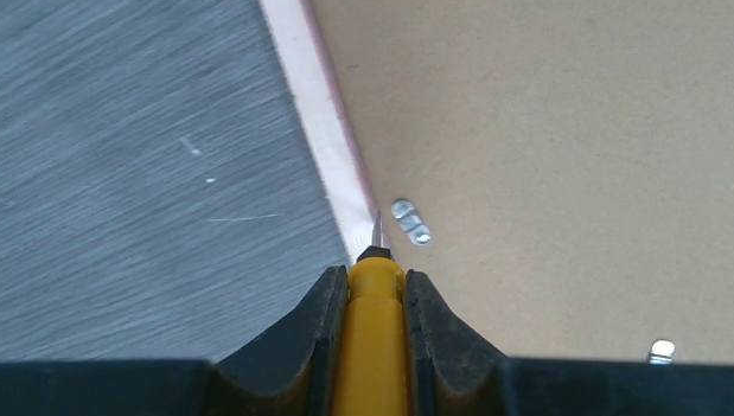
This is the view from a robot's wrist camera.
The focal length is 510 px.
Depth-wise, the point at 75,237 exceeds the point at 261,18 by 1.6 inches.
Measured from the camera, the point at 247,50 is 8.7 inches away.
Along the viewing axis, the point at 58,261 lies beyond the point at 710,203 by 2.2 inches.
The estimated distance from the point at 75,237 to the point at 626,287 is 10.4 inches.
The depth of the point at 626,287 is 8.8 inches.
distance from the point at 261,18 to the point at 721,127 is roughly 7.6 inches
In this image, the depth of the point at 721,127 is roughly 7.9 inches.
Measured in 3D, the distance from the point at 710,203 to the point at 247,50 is 8.1 inches.
